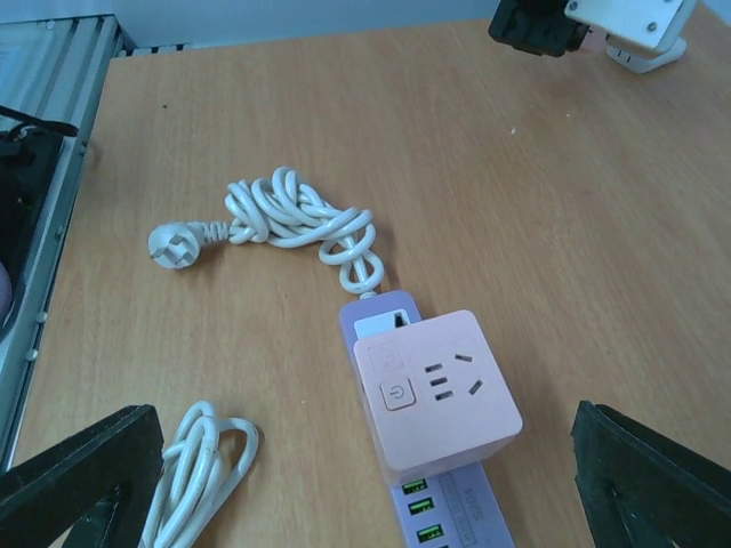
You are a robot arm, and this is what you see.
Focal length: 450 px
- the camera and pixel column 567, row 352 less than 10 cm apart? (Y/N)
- N
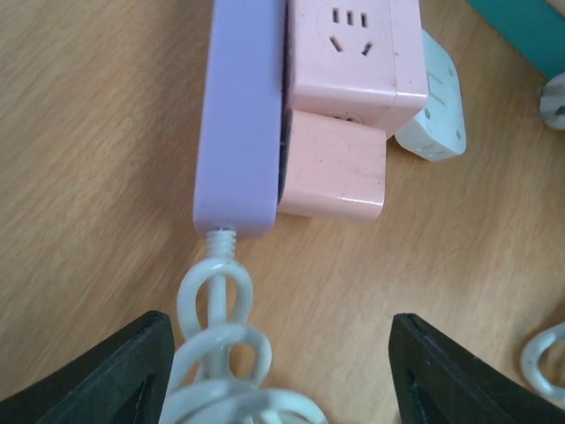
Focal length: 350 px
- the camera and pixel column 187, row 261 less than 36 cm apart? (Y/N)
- Y
